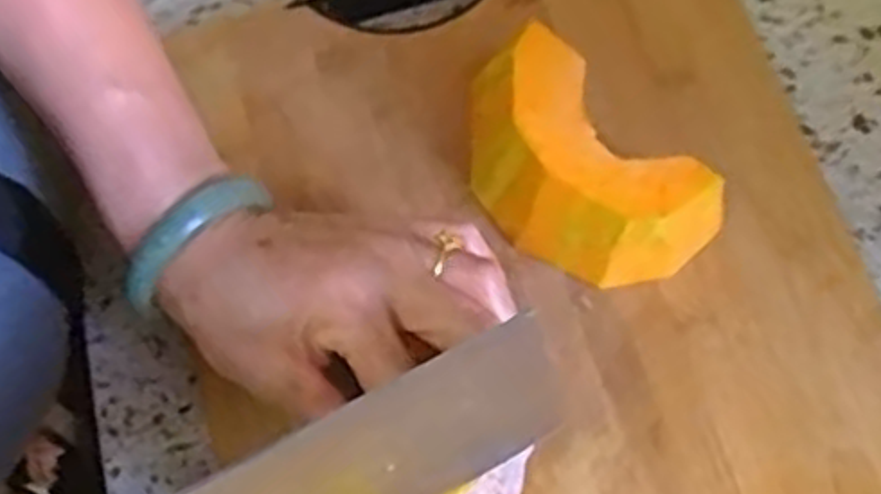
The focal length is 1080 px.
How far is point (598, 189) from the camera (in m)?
0.45
